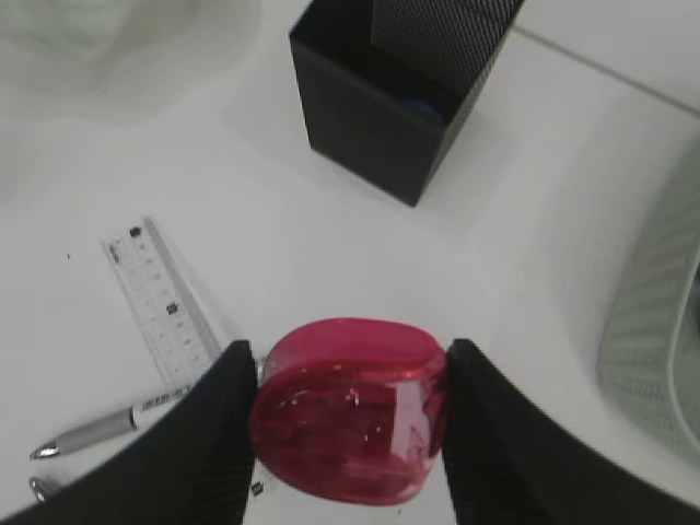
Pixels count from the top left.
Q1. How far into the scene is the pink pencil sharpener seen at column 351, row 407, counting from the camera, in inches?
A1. 4.0 inches.

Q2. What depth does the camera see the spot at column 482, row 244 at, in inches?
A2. 11.9 inches.

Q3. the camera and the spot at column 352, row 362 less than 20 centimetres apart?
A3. Yep.

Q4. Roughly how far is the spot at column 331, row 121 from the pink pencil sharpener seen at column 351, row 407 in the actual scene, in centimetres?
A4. 18.2 centimetres.

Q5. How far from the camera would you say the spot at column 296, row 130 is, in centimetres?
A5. 31.7 centimetres.

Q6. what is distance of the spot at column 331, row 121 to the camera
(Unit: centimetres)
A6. 25.9 centimetres.

